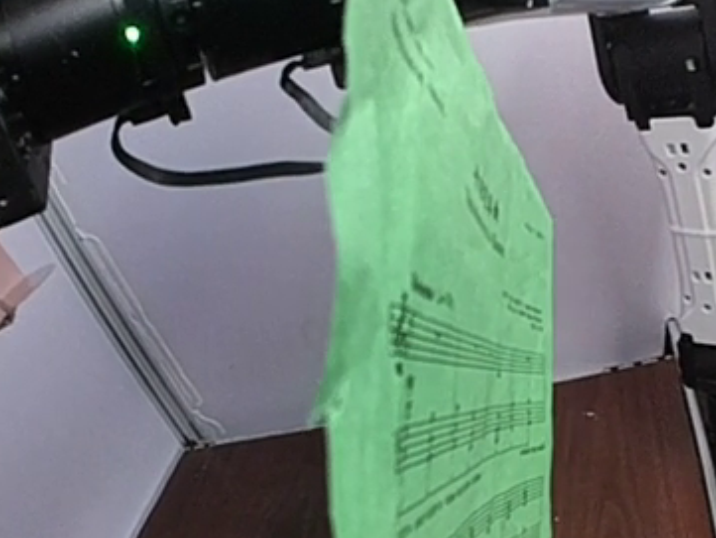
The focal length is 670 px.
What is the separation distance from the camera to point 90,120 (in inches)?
7.09

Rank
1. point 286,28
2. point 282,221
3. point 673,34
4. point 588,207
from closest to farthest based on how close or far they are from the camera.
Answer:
point 286,28 < point 673,34 < point 588,207 < point 282,221

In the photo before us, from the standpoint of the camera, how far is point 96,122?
0.182 m

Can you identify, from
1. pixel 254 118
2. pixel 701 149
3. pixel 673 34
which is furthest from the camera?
pixel 254 118

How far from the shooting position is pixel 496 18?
0.226 metres

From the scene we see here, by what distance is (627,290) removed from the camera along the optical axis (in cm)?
73.5

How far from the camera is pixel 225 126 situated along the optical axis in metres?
0.775

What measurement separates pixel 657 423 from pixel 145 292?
0.695m

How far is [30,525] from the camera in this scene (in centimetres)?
70.8

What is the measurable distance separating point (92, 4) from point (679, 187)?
0.401 m

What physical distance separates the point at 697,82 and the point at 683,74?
0.033ft

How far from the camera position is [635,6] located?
0.329 meters

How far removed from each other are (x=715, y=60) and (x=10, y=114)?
1.240ft

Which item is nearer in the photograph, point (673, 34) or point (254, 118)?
point (673, 34)

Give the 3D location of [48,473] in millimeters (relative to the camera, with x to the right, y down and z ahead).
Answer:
(-399, 253, 763)

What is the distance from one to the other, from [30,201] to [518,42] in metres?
0.582

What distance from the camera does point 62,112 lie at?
173mm

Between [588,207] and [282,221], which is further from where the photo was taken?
[282,221]

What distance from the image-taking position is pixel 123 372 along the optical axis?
3.105 ft

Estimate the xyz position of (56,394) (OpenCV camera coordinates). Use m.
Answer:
(-0.404, 0.159, 0.818)

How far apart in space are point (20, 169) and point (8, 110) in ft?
0.057

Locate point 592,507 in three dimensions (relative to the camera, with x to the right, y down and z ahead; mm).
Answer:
(222, 222, 576)

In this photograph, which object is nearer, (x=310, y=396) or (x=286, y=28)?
(x=286, y=28)
